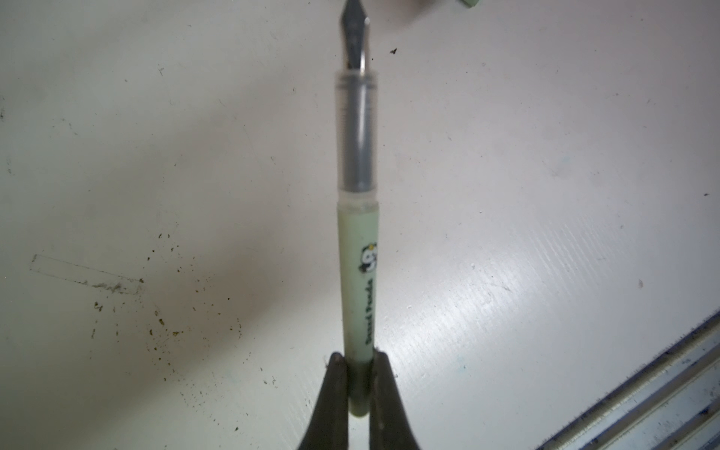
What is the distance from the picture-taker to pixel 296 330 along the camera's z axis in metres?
0.188

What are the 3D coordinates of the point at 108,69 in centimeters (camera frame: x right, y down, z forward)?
(-19.9, -11.5, 19.8)

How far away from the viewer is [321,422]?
6.3 centimetres

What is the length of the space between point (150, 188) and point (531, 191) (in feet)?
0.970

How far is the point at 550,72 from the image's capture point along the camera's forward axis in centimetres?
20.1

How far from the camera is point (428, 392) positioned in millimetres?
187

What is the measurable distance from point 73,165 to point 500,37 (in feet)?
1.152

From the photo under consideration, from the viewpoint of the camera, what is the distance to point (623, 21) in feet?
0.669

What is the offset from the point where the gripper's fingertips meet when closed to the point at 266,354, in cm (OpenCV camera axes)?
(-7.0, 4.0, 9.2)

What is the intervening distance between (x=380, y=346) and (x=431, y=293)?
5.4 centimetres

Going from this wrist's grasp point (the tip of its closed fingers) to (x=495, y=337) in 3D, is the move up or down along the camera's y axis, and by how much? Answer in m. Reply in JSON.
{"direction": "down", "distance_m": 0.030}

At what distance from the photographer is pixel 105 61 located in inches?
7.81

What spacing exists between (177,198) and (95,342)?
0.117 metres

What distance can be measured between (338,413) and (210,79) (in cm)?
23.2

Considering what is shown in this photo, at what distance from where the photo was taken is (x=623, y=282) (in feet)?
0.632

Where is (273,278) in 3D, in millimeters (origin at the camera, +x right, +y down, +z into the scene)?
(-65, 39, 190)

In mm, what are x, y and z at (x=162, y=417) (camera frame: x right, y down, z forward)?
(-145, 134, 184)

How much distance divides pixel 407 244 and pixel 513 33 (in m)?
0.182

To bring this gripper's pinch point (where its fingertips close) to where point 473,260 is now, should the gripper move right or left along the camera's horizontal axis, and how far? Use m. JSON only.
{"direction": "right", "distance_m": 0.088}

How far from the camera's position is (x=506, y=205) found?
0.195m

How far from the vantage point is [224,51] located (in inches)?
7.85

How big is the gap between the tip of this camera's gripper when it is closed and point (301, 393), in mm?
121
